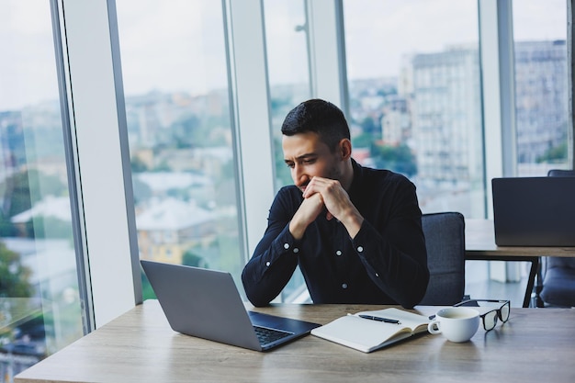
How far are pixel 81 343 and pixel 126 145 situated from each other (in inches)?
28.1

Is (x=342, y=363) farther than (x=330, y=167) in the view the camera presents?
No

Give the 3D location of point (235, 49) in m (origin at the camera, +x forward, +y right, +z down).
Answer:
(3.56, -0.27, -0.75)

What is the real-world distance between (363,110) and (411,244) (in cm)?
286

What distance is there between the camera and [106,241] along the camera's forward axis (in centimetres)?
238

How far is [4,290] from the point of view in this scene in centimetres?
211

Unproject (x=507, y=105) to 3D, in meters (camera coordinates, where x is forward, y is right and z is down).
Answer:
(5.14, 1.67, -0.65)

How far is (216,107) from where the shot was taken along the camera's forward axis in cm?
352

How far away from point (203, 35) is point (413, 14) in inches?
89.9

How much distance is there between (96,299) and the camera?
2.46 metres

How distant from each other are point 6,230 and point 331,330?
1.07 m

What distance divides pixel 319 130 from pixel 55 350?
1.20m

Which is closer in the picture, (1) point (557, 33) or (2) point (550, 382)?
(2) point (550, 382)

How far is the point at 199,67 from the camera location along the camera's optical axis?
3.38 m

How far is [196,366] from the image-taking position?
66.2 inches

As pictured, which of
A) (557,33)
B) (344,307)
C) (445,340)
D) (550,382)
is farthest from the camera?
(557,33)

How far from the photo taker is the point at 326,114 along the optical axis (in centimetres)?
229

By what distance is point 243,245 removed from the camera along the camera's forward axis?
3.72m

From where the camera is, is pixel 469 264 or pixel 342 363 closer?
pixel 342 363

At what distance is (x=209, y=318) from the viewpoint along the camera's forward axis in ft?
6.02

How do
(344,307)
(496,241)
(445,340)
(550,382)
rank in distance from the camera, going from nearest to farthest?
(550,382)
(445,340)
(344,307)
(496,241)

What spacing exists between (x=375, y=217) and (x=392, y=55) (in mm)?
3051

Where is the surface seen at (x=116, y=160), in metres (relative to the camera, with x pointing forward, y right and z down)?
(2.32, -0.58, -0.11)
